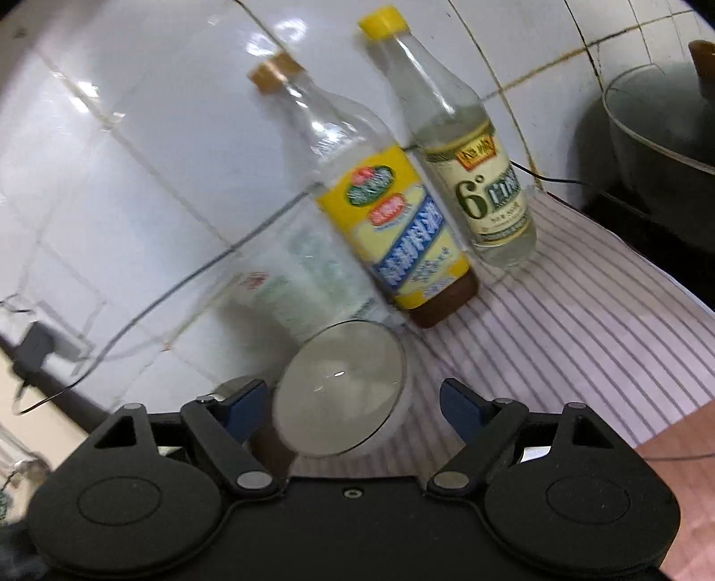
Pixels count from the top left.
**Question:** Camera-to-spot at x=598, y=525 range, in inches? Return JSON.
**Answer:** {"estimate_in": 1.4}

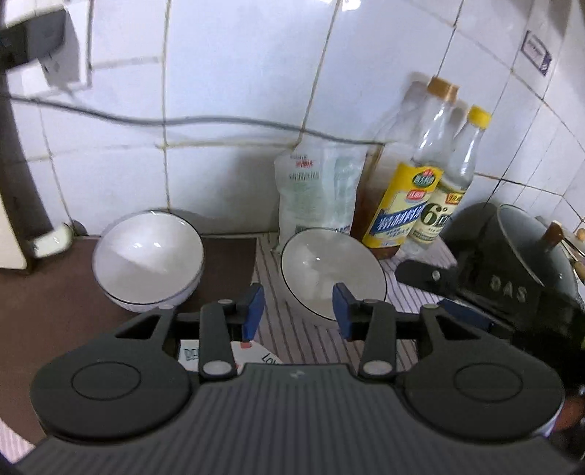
**Question:** Camera-to-spot at x=400, y=181 range, in inches? Return JSON.
**Answer:** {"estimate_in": 11.4}

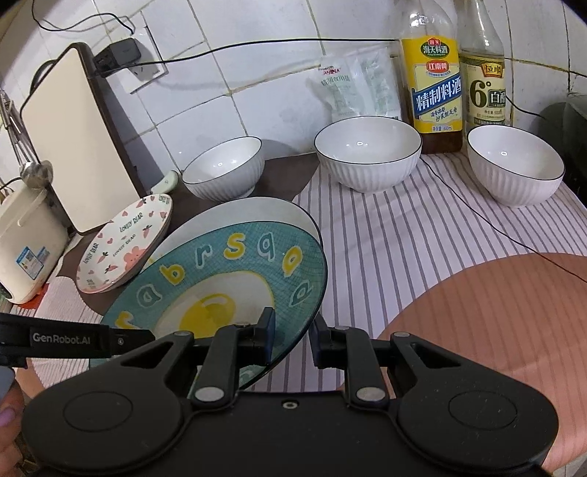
**Question:** Camera-to-spot at x=421, y=68 range, in inches? Return JSON.
**Answer:** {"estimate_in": 9.4}

